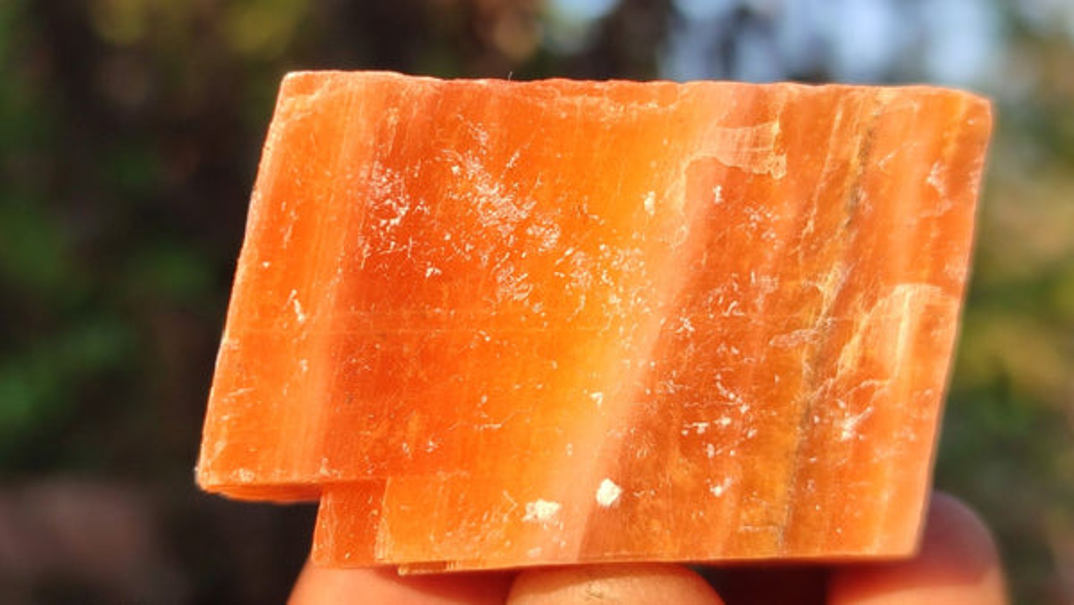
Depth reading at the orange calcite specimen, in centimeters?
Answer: 11.7 centimetres
